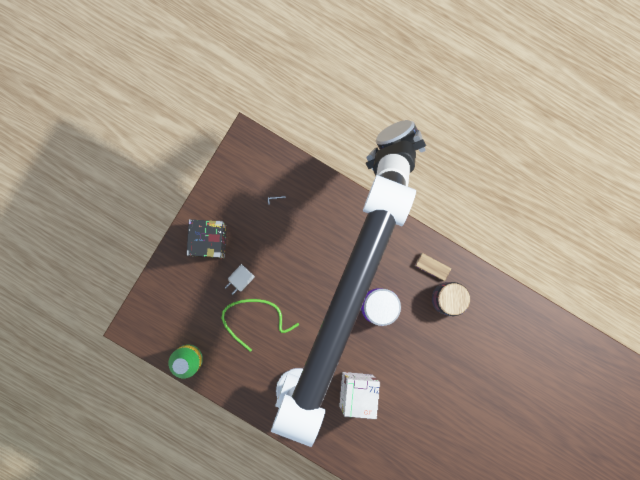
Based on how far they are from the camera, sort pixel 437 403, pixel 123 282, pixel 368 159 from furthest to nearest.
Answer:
pixel 123 282 → pixel 437 403 → pixel 368 159

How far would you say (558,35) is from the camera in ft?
12.01

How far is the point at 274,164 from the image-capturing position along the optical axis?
9.441ft

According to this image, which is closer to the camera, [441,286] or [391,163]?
[391,163]

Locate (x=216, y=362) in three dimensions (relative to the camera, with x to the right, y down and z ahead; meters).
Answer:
(-0.214, 0.254, 2.863)

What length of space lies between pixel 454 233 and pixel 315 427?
52.02 inches

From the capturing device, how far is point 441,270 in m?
2.86

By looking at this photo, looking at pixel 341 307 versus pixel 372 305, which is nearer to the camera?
pixel 341 307

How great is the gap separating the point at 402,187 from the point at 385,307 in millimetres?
367

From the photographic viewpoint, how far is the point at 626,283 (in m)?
3.65

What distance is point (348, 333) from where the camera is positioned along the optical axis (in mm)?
2456

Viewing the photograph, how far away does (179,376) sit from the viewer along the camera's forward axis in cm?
271.3

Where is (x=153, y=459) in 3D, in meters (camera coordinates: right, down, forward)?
(-0.433, 0.571, 3.598)

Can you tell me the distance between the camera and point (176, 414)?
360.3cm

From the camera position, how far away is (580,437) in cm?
288.3

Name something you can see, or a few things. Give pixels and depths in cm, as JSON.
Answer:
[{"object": "can", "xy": [381, 307], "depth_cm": 276.7}, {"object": "bottle", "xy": [185, 361], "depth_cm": 263.1}]

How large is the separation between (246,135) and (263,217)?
174 millimetres

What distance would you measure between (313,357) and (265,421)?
46.4 cm
